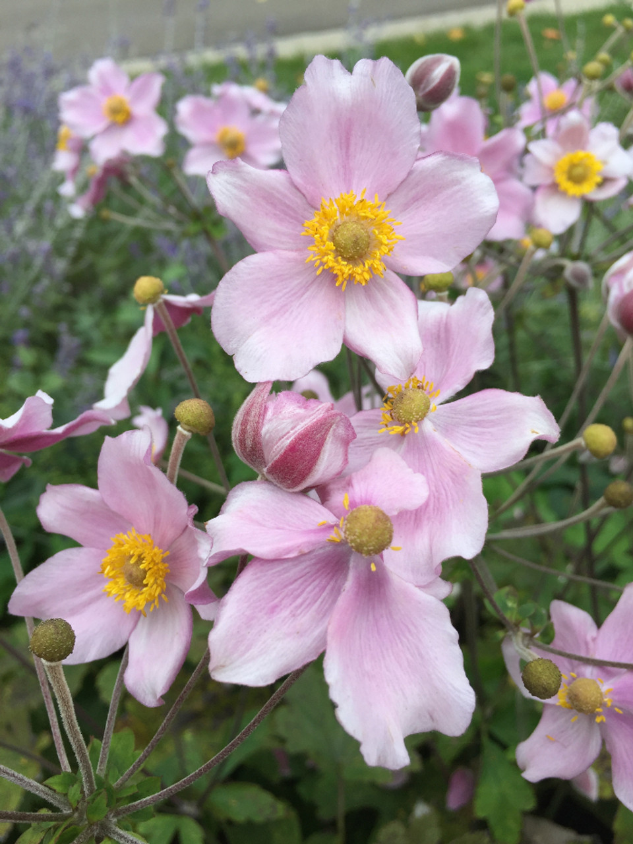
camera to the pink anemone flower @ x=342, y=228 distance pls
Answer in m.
0.221 m

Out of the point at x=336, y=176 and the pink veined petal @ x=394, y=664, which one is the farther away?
the point at x=336, y=176

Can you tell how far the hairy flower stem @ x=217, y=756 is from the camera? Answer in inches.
8.2 in

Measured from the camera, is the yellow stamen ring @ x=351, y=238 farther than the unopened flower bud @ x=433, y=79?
no

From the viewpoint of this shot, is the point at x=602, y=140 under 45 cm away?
yes

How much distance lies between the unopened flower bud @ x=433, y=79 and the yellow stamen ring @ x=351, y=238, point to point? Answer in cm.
7.4 cm

